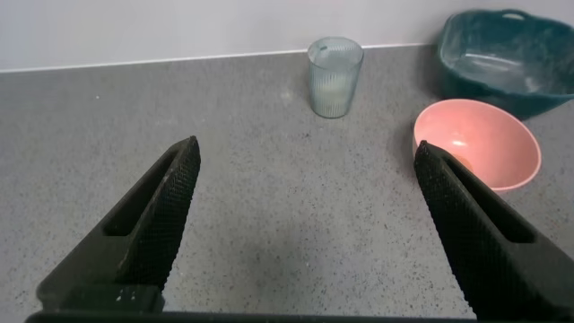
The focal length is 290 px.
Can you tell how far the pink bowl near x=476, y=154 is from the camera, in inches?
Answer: 16.4 in
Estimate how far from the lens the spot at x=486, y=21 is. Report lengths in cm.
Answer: 51.5 cm
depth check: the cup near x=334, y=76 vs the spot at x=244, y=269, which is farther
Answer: the cup near x=334, y=76
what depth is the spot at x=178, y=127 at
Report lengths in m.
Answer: 0.513 m
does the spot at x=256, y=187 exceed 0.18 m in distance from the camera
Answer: yes
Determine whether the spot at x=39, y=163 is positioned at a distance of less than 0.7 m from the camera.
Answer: yes
